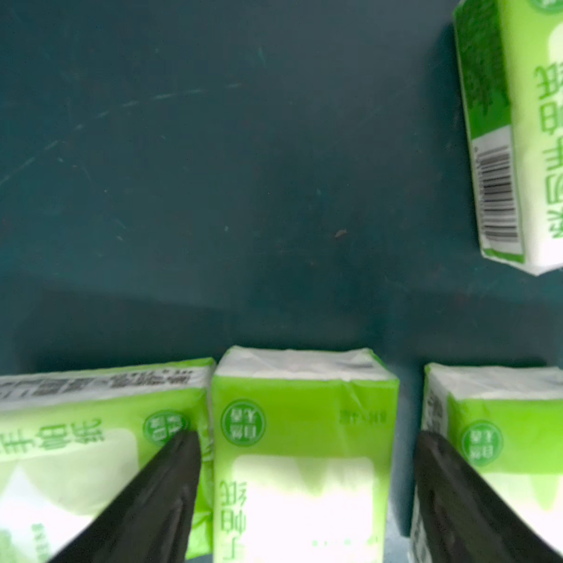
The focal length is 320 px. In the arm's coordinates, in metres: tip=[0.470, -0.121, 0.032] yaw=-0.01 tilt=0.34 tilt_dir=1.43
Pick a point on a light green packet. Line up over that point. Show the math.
Light green packet: pixel (305, 409)
Spot straight below the gripper: (309, 452)
Offset right in the image ≈ -0.001 m
Offset up in the image ≈ 0.017 m
Image right, in the arm's axes = (cos(yaw), sin(yaw)) = (cos(-0.01), sin(-0.01)) = (1.000, -0.010)
Image up, in the arm's axes = (-sin(yaw), cos(yaw)) = (0.010, 1.000)
Move = offset right × image right + offset up × image up = -0.001 × (1.000, -0.010) + 0.017 × (0.010, 1.000) = (-0.001, 0.017) m
Target = tip + move = (0.470, -0.121) + (-0.001, 0.017) = (0.469, -0.104) m
Length of the move = √((-0.001)² + 0.017²) = 0.017 m
Lined up before moving (within 0.02 m)? 0.017 < 0.02, so yes
